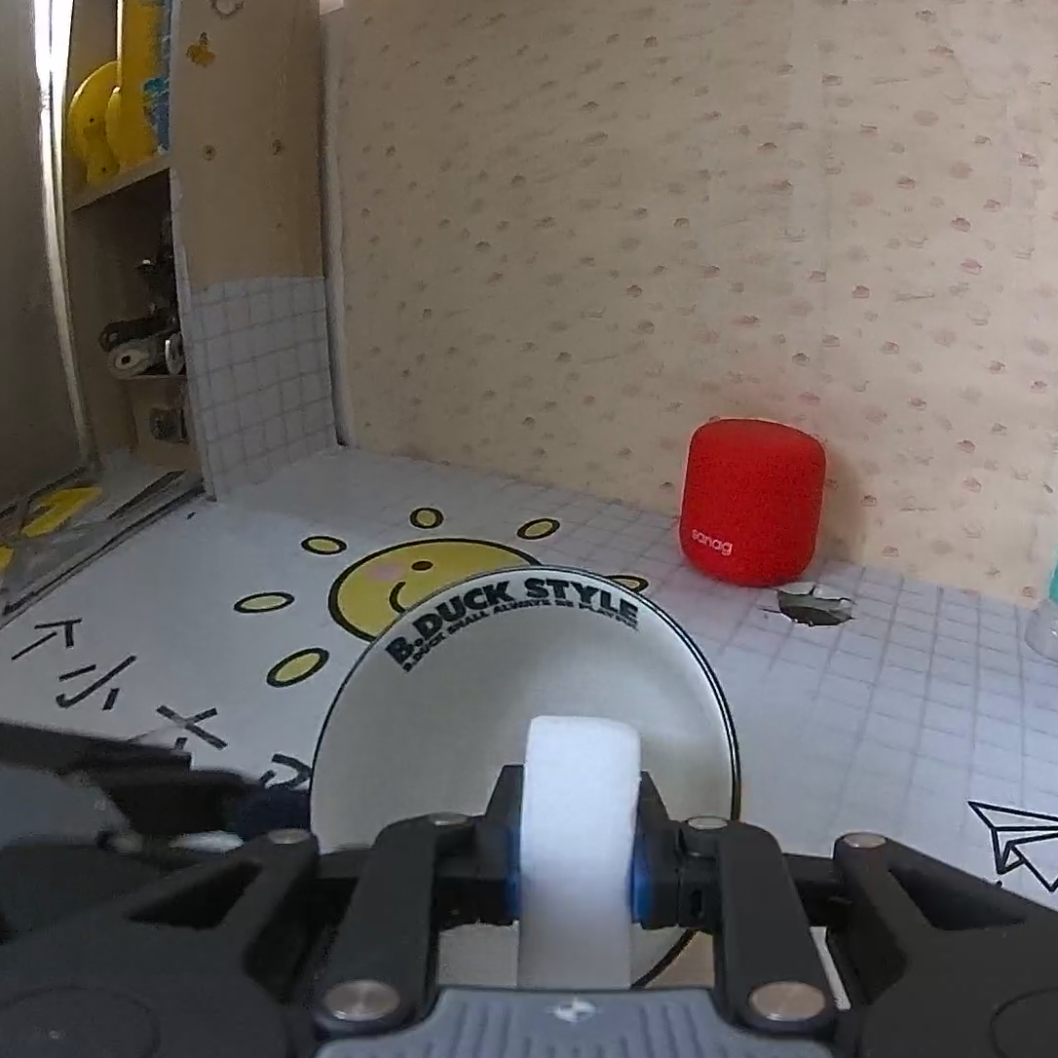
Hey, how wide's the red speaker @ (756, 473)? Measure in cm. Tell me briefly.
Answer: From the image, the width of the red speaker @ (756, 473) is estimated at 8cm.
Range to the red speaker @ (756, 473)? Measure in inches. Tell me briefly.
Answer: Seen from the camera, the red speaker @ (756, 473) lies at a depth of 14in.
